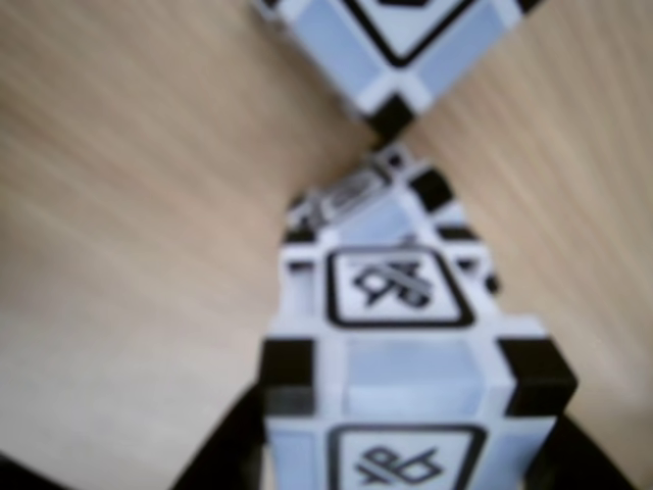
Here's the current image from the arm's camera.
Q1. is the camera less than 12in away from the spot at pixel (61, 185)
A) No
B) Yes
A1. B

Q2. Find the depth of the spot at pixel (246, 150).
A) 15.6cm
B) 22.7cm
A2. A

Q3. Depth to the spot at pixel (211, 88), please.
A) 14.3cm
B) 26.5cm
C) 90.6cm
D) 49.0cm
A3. A

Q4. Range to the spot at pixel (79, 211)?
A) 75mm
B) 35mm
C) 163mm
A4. C

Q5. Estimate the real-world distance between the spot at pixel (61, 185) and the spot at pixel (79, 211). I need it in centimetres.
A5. 1.3cm

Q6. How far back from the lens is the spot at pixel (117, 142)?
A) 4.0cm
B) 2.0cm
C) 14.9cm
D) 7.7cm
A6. C

